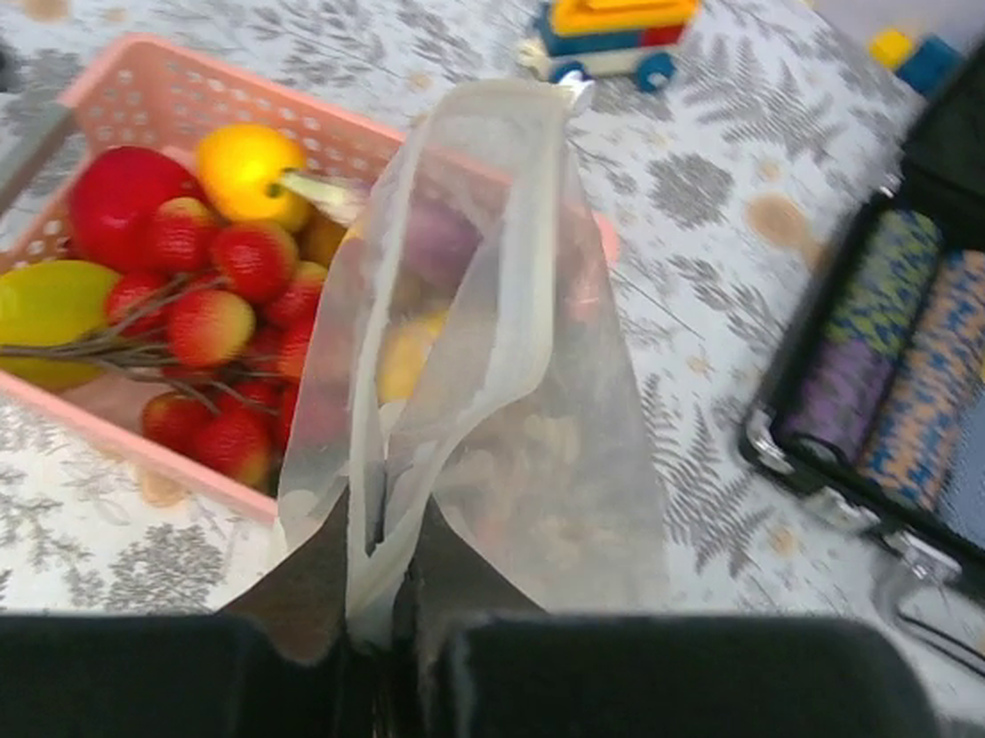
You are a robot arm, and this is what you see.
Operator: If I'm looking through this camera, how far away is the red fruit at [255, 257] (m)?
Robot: 0.359 metres or so.
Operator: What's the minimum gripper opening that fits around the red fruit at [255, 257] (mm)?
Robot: Close to 38 millimetres.
